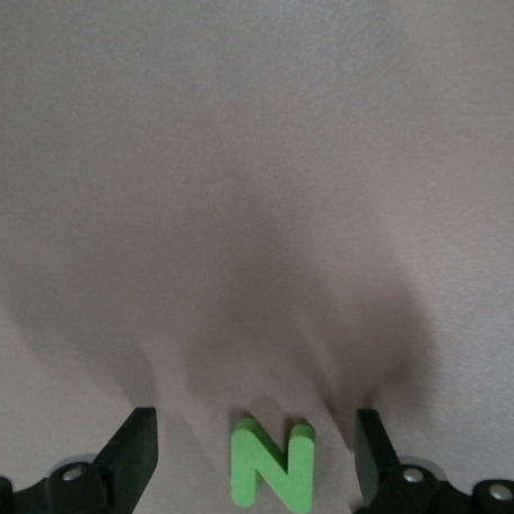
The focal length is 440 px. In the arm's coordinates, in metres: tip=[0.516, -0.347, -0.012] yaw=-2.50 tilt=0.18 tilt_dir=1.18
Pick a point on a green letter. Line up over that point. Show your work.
Green letter: at (258, 458)
Spot straight below the gripper: (255, 441)
Gap right in the picture ~ 0.003 m
Gap up in the picture ~ -0.001 m
Picture right, in the arm's axes = (cos(yaw), sin(yaw)) = (cos(-2.50), sin(-2.50)) = (-0.801, -0.598)
Picture up, in the arm's axes = (-sin(yaw), cos(yaw)) = (0.598, -0.801)
Move = gap right * picture right + gap up * picture up = 0.003 * (-0.801, -0.598) + (-0.001) * (0.598, -0.801) = (-0.003, -0.001) m
New position = tip + move = (0.516, -0.347) + (-0.003, -0.001) = (0.513, -0.348) m
Distance to move = sqrt((-0.003)**2 + (-0.001)**2) = 0.003 m
Lined up before moving (within 0.02 m)? 0.003 < 0.02, so yes
